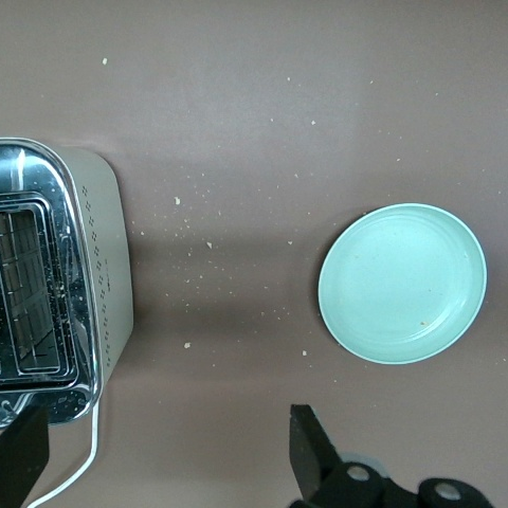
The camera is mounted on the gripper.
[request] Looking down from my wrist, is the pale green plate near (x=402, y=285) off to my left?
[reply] no
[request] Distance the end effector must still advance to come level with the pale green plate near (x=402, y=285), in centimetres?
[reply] The pale green plate near (x=402, y=285): 34.0 centimetres.
